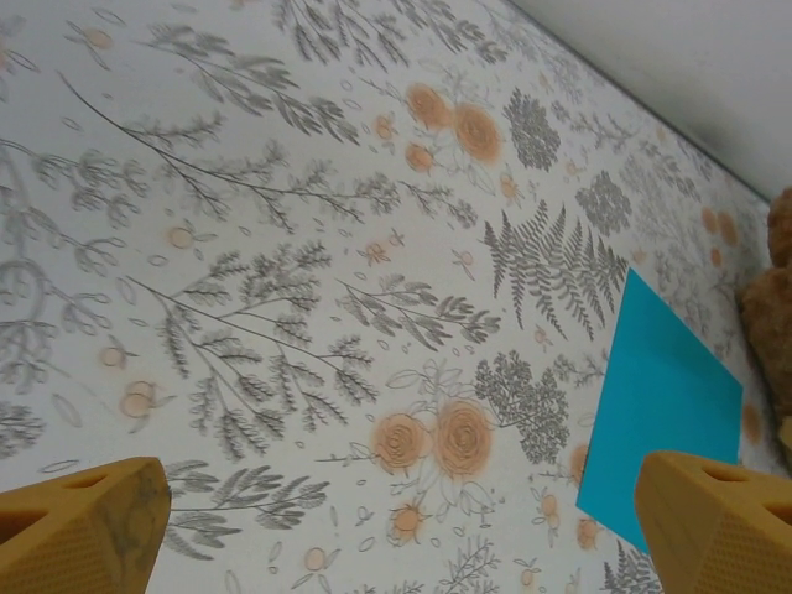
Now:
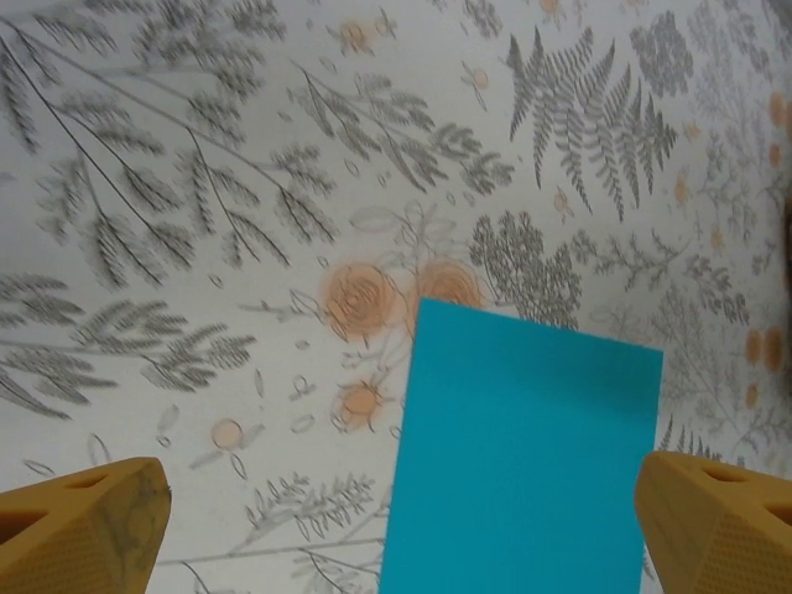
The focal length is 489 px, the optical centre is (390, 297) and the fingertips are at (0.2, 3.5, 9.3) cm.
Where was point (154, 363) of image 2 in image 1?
[263, 511]
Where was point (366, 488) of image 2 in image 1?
[418, 591]
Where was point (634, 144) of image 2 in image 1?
[592, 277]
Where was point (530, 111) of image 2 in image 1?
[506, 273]
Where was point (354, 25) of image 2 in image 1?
[375, 244]
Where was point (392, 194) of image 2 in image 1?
[413, 358]
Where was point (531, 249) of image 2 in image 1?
[522, 378]
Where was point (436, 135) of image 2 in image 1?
[440, 307]
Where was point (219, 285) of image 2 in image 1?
[302, 447]
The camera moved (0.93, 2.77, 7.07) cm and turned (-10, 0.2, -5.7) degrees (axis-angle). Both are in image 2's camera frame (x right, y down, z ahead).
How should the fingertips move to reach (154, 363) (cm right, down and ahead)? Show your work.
Same point in image 1: (263, 511)
Lens distortion: small
Corrected for the turn = (263, 511) rotated by (10, -0.2, 5.7) degrees = (253, 403)
Parallax in x = 253 - 154 = 99 px
Pixels from centre = 253 - 390 = -137 px
Depth = (focal length × move right - pixels from centre × move ahead) / parallax = (489 × 0.93 - (-137) × 7.07) / 99 = (454.77 - (-968.59)) / 99 = 1423.36 / 99 = 14.4 cm
Right of the camera = (x - centre x) × depth / focal length = (154 - 390) × 14.4 / 489 = -6.9 cm
Down from the camera = (y - centre y) × depth / focal length = (363 - 297) × 14.4 / 489 = 1.9 cm
From the fingertips = (right, down, depth) - fingertips = (-6.9, 1.9, 14.4) - (0.2, 3.5, 9.3) = (-7.1, -1.6, 5.1) cm
Between the fingers? no
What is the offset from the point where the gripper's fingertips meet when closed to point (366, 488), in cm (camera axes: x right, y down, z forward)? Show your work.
Same point in image 1: (418, 591)
Lens distortion: small
Corrected for the turn = (418, 591) rotated by (10, -0.2, 5.7) degrees = (391, 486)
Parallax in x = 391 - 366 = 25 px
Pixels from centre = 391 - 390 = 1 px
Depth = (focal length × move right - pixels from centre × move ahead) / parallax = (489 × 0.93 - 1 × 7.07) / 25 = (454.77 - 7.07) / 25 = 447.7 / 25 = 17.9 cm
Right of the camera = (x - centre x) × depth / focal length = (366 - 390) × 17.9 / 489 = -0.9 cm
Down from the camera = (y - centre y) × depth / focal length = (488 - 297) × 17.9 / 489 = 7.0 cm
From the fingertips = (right, down, depth) - fingertips = (-0.9, 7.0, 17.9) - (0.2, 3.5, 9.3) = (-1.1, 3.5, 8.6) cm
Between the fingers? no
